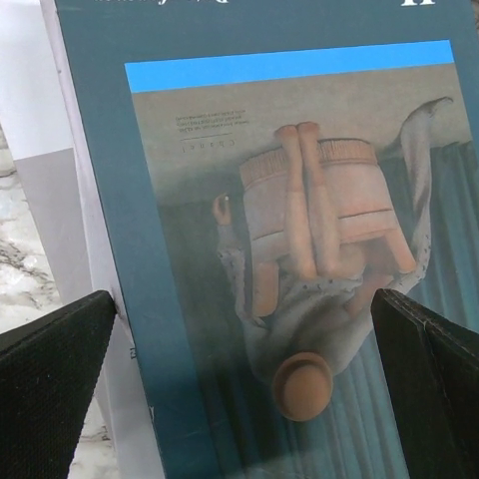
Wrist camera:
Left or right: where is the teal book at 286,125 relative to the jaws?
Answer:
right
Checking: how far is the teal book at 286,125 from my camera right now? Use meters.
Answer:
0.162
